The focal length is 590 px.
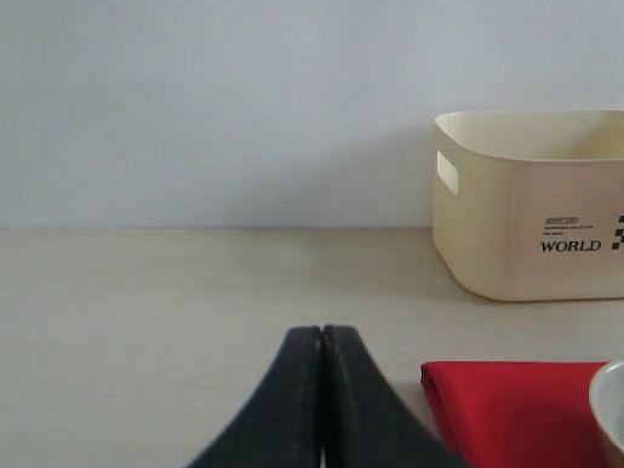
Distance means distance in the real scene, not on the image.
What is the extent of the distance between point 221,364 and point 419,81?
336 millimetres

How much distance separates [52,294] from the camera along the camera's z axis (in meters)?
0.54

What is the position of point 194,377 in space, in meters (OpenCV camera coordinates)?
(-0.084, 0.102, 0.432)

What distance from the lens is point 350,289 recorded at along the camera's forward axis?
540mm

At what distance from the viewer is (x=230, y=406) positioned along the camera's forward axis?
405 mm

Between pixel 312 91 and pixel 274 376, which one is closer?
pixel 274 376

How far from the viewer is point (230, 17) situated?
1.849 feet

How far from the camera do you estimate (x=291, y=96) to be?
1.961 feet

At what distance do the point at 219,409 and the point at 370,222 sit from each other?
0.32 m

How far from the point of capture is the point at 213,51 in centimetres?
57.8

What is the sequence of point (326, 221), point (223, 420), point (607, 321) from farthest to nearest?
point (326, 221) > point (607, 321) > point (223, 420)

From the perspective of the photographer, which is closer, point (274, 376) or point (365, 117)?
point (274, 376)

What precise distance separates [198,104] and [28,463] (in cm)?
36.3

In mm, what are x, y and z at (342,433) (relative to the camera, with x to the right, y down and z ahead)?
(4, 27, 84)

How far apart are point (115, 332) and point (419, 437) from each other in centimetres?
44.2

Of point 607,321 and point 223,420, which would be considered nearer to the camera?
point 223,420

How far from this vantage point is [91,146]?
24.60 inches

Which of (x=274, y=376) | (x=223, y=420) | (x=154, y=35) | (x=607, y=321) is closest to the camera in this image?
(x=274, y=376)

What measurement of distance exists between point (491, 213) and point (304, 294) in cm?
17.5

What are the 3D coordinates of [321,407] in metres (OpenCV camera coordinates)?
(0.002, 0.028, 0.097)

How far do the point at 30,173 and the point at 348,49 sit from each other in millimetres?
360

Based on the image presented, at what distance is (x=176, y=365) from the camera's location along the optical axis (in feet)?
1.46

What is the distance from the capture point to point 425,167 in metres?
0.63
